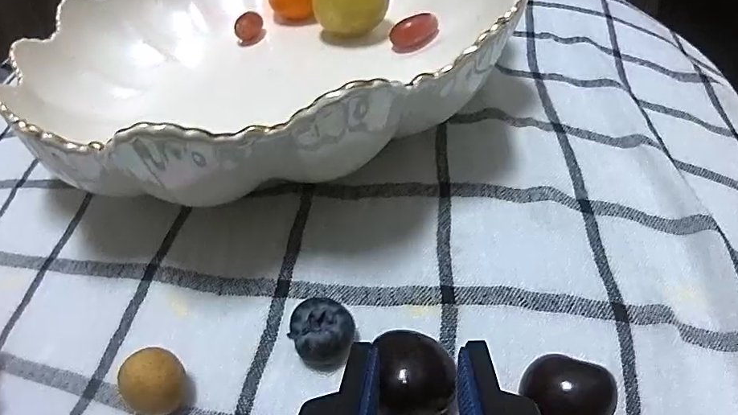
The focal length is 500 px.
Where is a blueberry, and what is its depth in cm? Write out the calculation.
Location: (322, 330)
Edge pixels: (321, 297), (321, 366)
Span in the image = 366 - 297 = 69 px
Real span ~ 2.2 cm
Distance = focal length * real span / span in the image = 500 * 2.2 / 69 = 15.9 cm
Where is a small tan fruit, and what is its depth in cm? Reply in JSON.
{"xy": [153, 378], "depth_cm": 12.9}
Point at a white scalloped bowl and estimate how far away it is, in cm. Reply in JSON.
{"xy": [144, 95], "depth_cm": 26.2}
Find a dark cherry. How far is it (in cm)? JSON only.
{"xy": [572, 392], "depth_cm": 12.2}
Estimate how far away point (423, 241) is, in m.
0.190
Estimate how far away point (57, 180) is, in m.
0.219
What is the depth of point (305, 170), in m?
0.170
